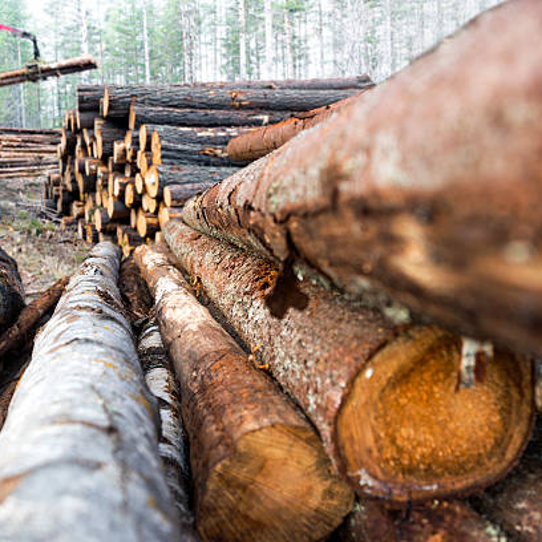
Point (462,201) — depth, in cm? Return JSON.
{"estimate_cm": 49.2}
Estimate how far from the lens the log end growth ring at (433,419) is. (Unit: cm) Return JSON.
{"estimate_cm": 81.6}
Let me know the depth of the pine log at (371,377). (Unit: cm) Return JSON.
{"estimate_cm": 77.6}
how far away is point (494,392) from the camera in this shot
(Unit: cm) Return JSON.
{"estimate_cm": 82.5}
